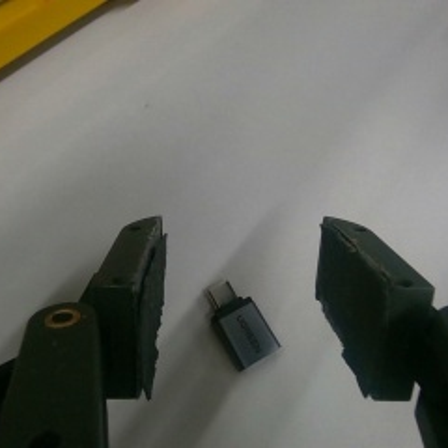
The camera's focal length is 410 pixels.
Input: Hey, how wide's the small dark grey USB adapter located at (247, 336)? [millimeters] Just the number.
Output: 15
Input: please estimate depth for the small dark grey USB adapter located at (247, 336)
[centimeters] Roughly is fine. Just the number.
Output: 12
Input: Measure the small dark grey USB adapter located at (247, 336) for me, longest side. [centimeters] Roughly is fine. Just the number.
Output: 3
